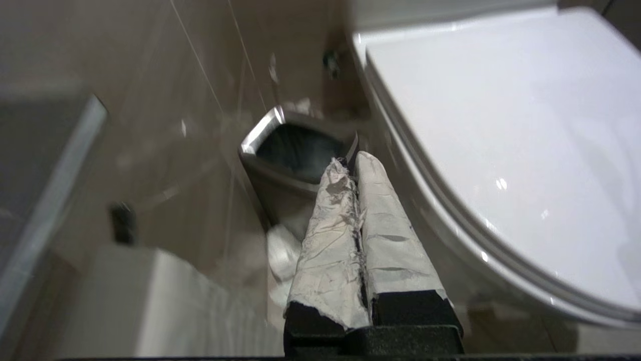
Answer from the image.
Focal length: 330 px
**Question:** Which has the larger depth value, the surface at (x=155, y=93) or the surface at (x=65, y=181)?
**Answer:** the surface at (x=155, y=93)

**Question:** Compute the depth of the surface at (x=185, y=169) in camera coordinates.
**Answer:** roughly 0.501 m

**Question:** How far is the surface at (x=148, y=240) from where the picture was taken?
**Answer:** roughly 0.374 m

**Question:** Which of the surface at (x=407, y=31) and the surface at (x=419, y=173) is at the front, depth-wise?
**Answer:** the surface at (x=419, y=173)

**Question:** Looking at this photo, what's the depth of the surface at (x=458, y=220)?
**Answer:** roughly 0.405 m

